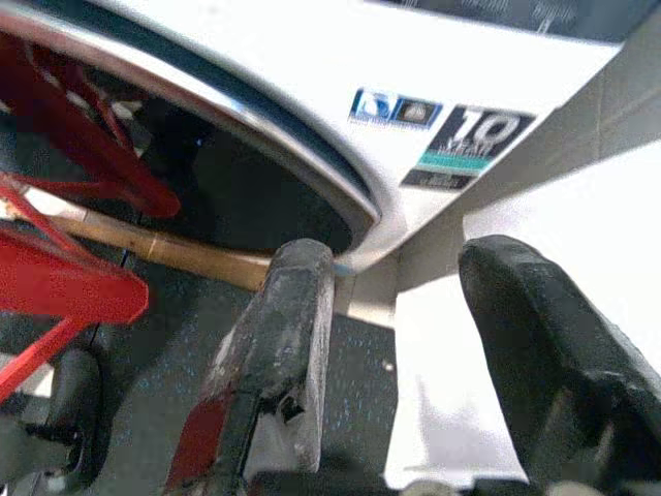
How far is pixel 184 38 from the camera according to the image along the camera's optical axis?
0.20 m

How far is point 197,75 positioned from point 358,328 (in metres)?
0.56

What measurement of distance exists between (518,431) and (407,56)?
16.9 cm

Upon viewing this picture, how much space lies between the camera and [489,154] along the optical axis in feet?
0.89

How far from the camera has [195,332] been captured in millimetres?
676

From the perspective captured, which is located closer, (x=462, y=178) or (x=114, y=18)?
(x=114, y=18)

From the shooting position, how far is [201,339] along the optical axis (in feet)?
2.21

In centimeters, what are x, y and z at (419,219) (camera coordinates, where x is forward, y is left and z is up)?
(38.4, -8.1, 2.0)

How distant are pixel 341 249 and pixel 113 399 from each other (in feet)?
1.51

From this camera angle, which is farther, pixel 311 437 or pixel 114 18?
pixel 114 18

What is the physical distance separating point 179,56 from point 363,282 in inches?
27.64

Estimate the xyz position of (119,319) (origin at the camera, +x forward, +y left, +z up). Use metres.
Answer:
(0.638, 0.329, -0.121)

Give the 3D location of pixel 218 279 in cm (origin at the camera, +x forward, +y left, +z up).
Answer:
(70.5, 19.3, -6.4)

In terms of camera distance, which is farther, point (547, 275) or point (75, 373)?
point (75, 373)

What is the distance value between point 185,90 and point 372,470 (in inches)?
25.09

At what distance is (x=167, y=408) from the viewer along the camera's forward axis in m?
0.64

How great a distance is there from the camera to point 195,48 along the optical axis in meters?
0.20

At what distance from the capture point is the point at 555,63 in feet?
0.64

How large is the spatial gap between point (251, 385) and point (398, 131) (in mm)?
216

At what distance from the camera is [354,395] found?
0.68 meters

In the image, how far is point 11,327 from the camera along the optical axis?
2.185 feet

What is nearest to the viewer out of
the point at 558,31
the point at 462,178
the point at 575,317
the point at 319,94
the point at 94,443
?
the point at 575,317

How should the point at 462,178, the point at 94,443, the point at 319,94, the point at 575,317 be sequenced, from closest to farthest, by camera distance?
the point at 575,317 < the point at 319,94 < the point at 462,178 < the point at 94,443
